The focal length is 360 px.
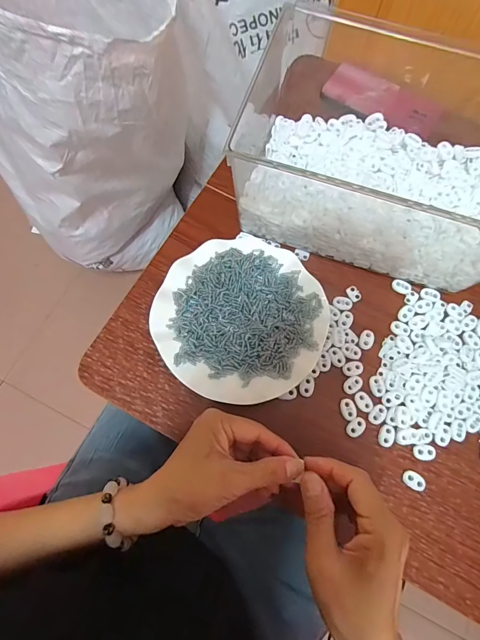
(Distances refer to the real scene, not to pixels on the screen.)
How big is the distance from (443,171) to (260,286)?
27.1cm

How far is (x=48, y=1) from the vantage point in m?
0.592

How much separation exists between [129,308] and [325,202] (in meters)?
0.253

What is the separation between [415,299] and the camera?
0.428 metres

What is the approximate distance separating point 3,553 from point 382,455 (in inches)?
13.48

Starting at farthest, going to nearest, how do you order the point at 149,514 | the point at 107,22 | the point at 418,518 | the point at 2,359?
the point at 2,359 → the point at 107,22 → the point at 418,518 → the point at 149,514

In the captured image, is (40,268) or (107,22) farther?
(40,268)

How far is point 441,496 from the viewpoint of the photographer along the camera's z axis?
371mm

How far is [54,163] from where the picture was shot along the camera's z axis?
1.775ft

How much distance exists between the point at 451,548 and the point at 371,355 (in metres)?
0.200

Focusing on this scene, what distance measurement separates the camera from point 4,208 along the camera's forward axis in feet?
4.802

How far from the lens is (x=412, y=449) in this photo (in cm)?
37.8

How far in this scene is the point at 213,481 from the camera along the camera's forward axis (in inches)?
10.78

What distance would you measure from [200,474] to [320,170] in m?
0.363

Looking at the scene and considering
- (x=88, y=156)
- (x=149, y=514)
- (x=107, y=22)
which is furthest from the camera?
(x=107, y=22)

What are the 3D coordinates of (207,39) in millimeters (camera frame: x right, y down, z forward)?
(-49, -421, 543)

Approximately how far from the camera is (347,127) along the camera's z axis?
0.453 meters

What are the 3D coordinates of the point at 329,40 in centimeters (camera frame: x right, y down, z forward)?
(12.6, -39.5, 51.3)

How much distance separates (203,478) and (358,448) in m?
0.183

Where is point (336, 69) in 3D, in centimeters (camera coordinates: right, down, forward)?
(13.9, -36.0, 52.1)

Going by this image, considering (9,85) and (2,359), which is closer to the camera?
(9,85)

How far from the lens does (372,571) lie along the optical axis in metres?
0.242

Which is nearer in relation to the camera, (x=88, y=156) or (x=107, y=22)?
(x=88, y=156)
